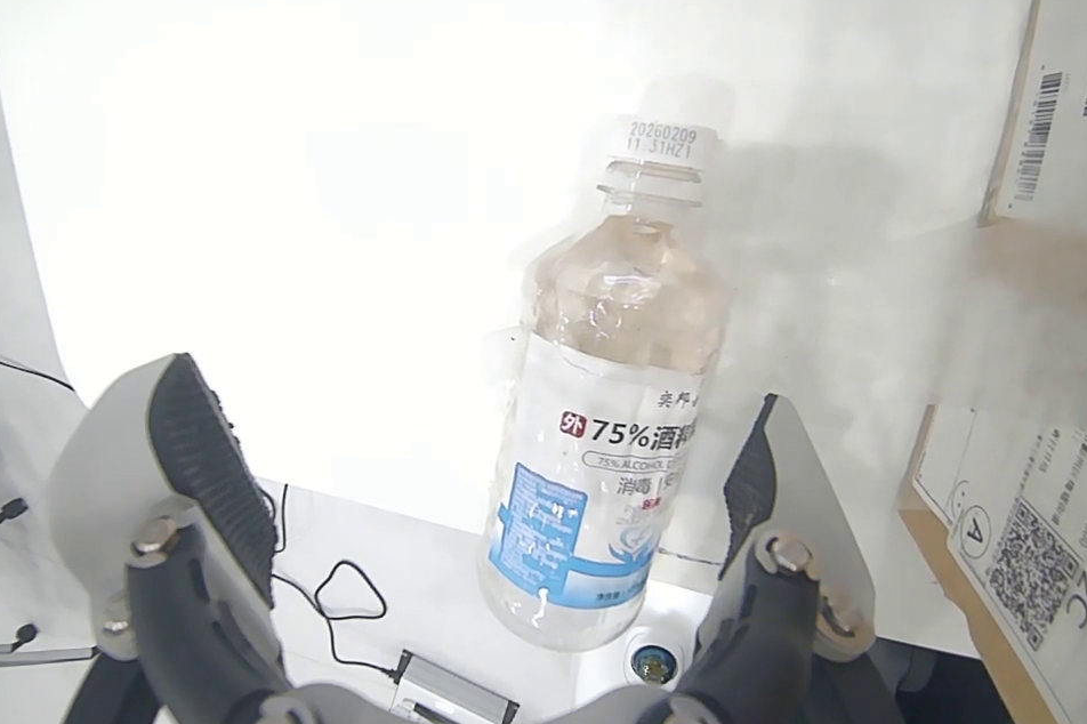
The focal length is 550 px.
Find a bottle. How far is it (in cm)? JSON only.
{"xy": [623, 307], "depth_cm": 15.5}
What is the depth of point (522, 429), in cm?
17.8
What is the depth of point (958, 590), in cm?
15.3
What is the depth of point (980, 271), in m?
0.17
